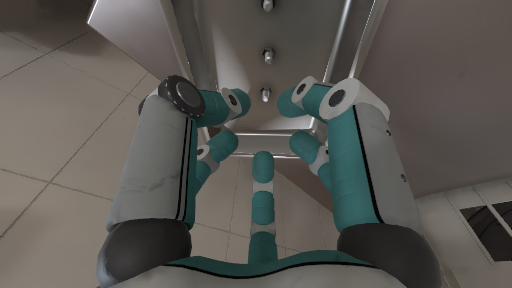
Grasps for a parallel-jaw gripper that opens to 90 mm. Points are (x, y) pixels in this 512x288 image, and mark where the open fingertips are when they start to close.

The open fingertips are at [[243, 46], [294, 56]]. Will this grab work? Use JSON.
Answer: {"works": true}

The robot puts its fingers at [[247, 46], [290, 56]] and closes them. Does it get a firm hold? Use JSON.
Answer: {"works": true}

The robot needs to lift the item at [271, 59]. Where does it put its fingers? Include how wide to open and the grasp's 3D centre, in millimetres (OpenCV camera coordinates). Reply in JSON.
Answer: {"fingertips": [[268, 66], [270, 35]], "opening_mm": 32, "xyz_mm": [15, -99, 207]}

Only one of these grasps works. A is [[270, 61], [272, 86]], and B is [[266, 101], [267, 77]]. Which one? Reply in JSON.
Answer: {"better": "B", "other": "finger_hits_object"}

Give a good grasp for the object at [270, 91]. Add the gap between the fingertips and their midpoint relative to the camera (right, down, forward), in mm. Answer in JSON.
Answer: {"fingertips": [[252, 92], [280, 90]], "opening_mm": 36, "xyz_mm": [13, -66, 243]}

